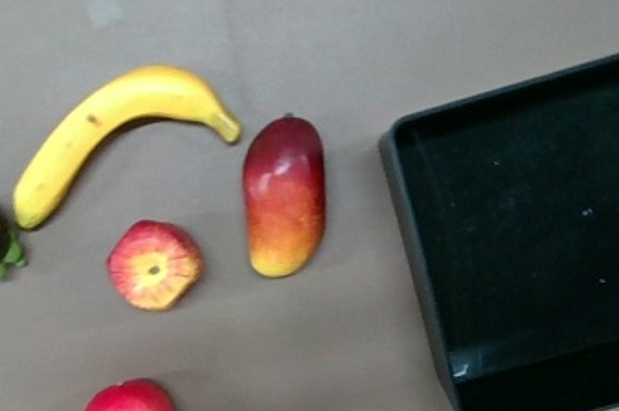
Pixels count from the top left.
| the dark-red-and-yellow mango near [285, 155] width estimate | 6cm |
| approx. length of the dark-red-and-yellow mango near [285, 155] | 12cm |
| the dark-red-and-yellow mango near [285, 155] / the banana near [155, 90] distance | 11cm |
